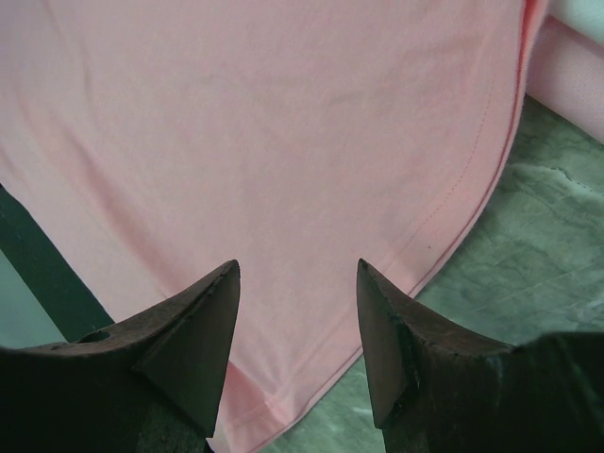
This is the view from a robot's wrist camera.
Distance from camera to the spot at pixel (26, 45): does it exceed 65 cm?
a) No b) Yes
a)
Compared with the spot at pixel (260, 394), is the spot at pixel (389, 366) closer to the camera?
a) Yes b) No
a)
Estimate the distance that separates the spot at pixel (260, 394) and the spot at pixel (159, 343).
a) 23.6 cm b) 36.2 cm c) 55.5 cm d) 85.1 cm
a)
Distance of the spot at pixel (146, 431) from the lens?
a) 10.0 cm b) 7.0 cm
b)
